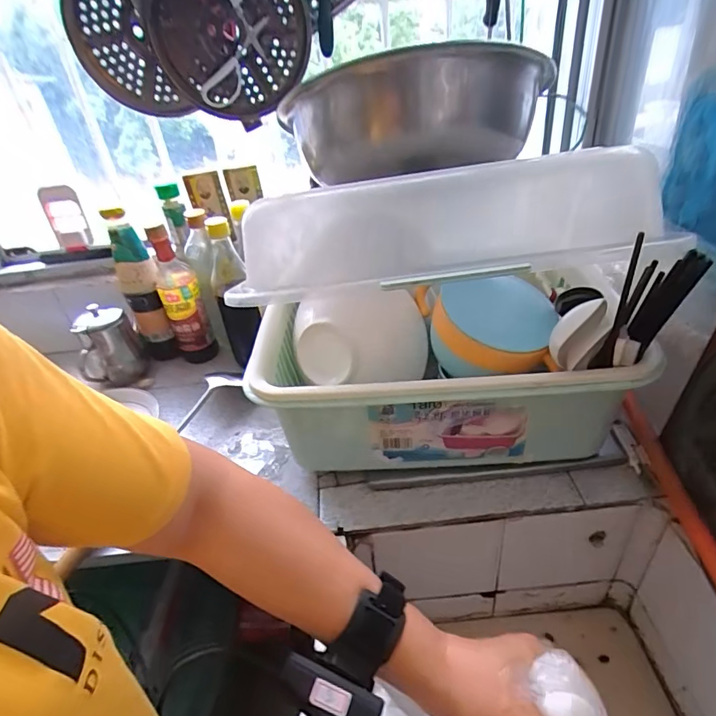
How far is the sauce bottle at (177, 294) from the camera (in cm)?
75.7
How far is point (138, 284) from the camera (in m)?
0.73
